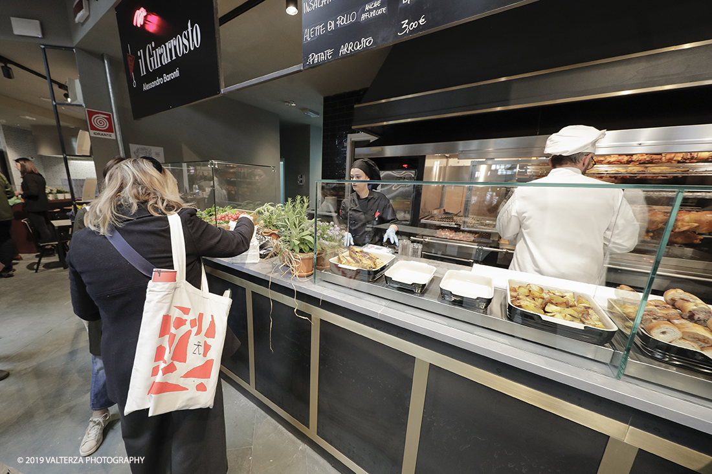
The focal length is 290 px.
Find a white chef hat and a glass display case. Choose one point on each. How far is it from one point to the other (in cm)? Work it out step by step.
White chef hat: pixel (574, 140), depth ~ 142.7 cm
Glass display case: pixel (225, 185), depth ~ 223.6 cm
Offset across the image ~ 206.6 cm
Depth offset = 223.6 - 142.7 = 80.9 cm
Total distance = sqrt(offset across the image**2 + depth offset**2) = sqrt(206.6**2 + 80.9**2) = 221.9 cm
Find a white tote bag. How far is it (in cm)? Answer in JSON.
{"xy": [178, 341], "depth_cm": 102.0}
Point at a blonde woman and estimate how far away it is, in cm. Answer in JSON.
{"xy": [127, 297], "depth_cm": 102.8}
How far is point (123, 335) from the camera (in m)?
1.056
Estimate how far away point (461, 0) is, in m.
1.060
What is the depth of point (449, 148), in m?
2.323
